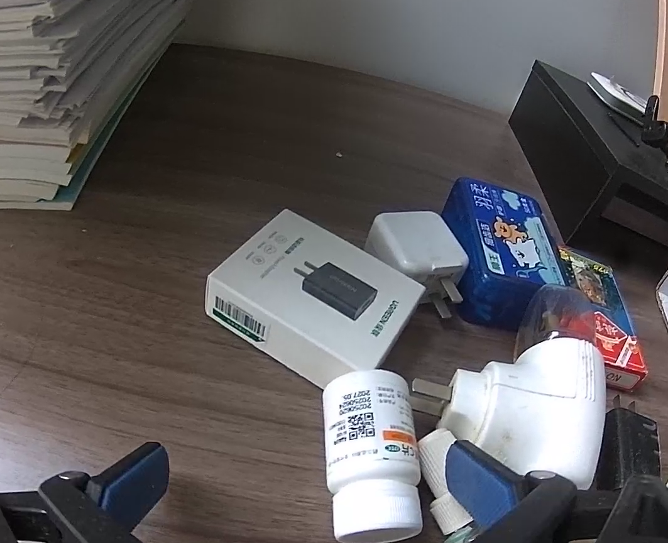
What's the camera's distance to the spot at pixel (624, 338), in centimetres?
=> It's about 23.1 cm away.
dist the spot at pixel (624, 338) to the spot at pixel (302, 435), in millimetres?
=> Roughly 192 mm in a straight line.
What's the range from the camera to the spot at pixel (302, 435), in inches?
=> About 6.7 in.
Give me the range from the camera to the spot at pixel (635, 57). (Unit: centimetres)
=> Depth: 39.0 cm.
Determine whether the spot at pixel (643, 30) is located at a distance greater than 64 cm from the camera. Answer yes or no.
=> no
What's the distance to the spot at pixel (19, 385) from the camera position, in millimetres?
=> Estimated at 155 mm.
